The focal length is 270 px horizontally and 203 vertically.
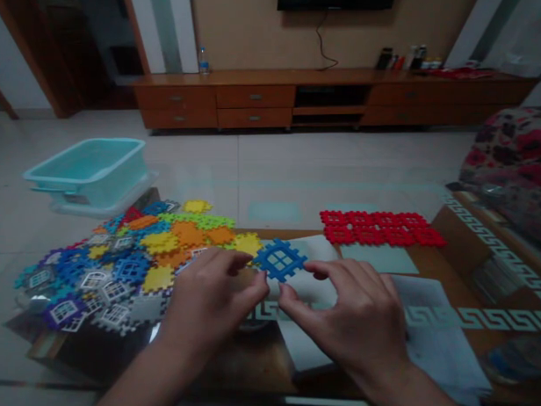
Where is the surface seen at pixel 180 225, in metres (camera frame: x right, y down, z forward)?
(-0.189, 0.060, 0.566)

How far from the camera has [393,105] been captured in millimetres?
1813

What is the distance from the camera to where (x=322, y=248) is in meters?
0.734

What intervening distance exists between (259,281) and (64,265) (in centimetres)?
38.9

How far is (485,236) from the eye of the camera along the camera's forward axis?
619 millimetres

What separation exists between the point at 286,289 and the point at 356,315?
3.12 inches

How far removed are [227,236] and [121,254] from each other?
0.643 ft

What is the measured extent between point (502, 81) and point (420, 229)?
2.006 meters

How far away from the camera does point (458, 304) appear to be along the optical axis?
897mm

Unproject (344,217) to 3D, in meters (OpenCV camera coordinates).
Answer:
(0.157, 0.038, 0.623)

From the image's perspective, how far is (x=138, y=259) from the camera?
48.6 cm

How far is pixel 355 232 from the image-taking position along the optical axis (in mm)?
592

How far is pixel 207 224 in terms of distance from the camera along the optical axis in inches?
22.89

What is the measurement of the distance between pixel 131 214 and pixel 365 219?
0.522 m

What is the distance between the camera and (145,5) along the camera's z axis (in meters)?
1.378

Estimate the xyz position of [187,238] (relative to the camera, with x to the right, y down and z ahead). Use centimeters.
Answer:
(-16.3, 8.9, 53.2)

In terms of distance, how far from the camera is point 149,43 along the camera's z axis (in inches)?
61.66
